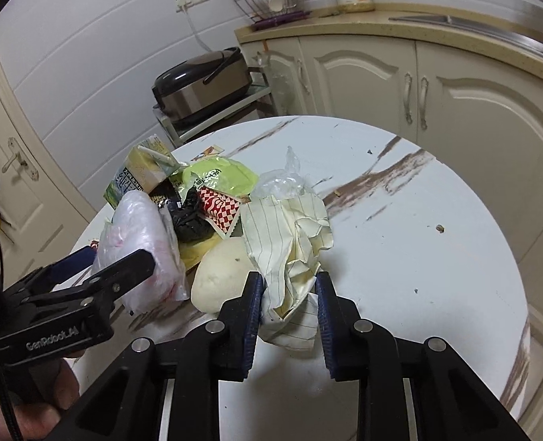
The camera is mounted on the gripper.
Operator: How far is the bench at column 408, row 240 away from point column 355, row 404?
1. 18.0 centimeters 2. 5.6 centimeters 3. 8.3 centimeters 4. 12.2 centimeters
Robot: 4. 12.2 centimeters
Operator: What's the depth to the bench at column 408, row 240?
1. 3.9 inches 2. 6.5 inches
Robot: 2. 6.5 inches
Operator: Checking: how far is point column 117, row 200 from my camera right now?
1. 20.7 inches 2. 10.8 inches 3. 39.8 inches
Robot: 2. 10.8 inches
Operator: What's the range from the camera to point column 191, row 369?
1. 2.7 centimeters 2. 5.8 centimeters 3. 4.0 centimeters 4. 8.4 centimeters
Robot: 2. 5.8 centimeters
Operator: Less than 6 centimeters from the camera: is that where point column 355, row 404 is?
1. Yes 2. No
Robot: 2. No
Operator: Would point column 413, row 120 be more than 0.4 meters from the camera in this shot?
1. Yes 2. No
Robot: 1. Yes
